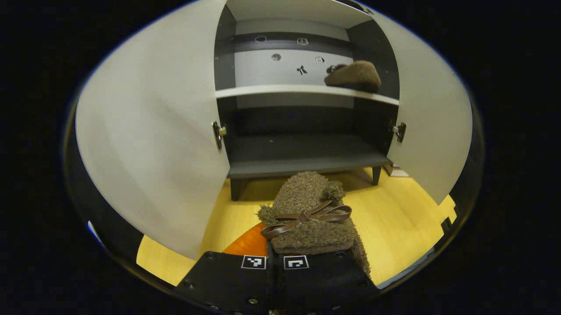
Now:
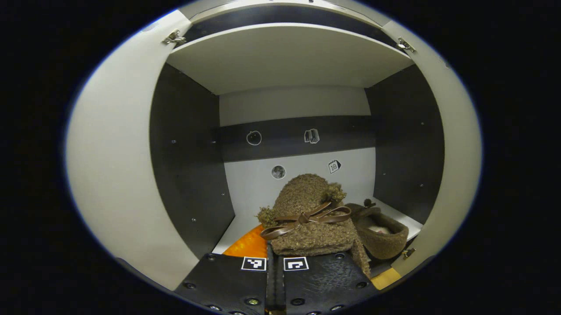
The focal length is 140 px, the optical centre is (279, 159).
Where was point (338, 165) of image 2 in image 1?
[322, 60]
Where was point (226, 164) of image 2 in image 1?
[236, 53]
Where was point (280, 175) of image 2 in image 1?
[278, 59]
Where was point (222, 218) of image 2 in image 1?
[229, 84]
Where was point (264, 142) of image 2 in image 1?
[267, 41]
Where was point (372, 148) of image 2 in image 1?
[350, 58]
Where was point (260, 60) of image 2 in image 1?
[275, 0]
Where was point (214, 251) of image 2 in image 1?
[220, 92]
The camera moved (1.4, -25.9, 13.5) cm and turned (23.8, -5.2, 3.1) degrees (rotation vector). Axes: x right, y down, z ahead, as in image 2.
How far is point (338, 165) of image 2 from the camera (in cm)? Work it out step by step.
Match in image 1: (322, 60)
Lens distortion: too large to triangulate
Depth ≈ 37.2 cm
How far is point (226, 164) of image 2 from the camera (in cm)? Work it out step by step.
Match in image 1: (236, 53)
Lens distortion: too large to triangulate
Depth ≈ 36.9 cm
